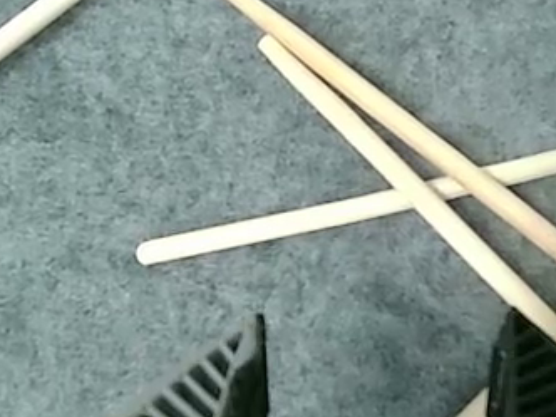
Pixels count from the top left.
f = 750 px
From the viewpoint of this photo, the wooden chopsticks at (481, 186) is 6.2 in away.
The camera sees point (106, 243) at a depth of 6.8 in.
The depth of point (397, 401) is 6.0 in.
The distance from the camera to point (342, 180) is 6.6 in.
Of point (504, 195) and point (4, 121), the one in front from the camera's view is point (504, 195).
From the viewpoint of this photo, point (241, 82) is 7.0 in away.
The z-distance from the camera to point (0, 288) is 6.9 in.
